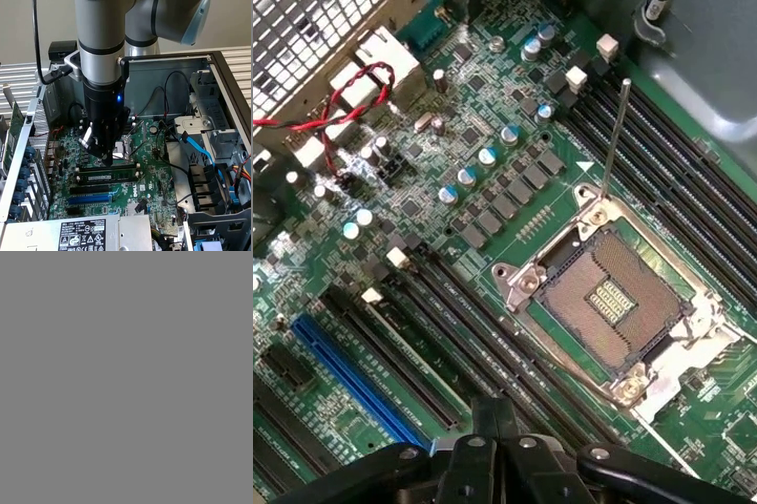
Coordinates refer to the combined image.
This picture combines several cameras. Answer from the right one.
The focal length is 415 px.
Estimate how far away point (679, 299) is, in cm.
19.8
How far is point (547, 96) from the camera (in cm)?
20.4
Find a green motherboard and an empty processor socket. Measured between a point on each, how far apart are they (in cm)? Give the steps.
Green motherboard: at (472, 190), depth ≈ 20.5 cm
Empty processor socket: at (613, 309), depth ≈ 20.2 cm
Offset in the image plane ≈ 9.0 cm
Depth offset = 20.5 - 20.2 = 0.3 cm
Total distance = √(offset in the image plane² + depth offset²) = √(9.0² + 0.3²) = 9.0 cm
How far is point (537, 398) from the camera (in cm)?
19.9
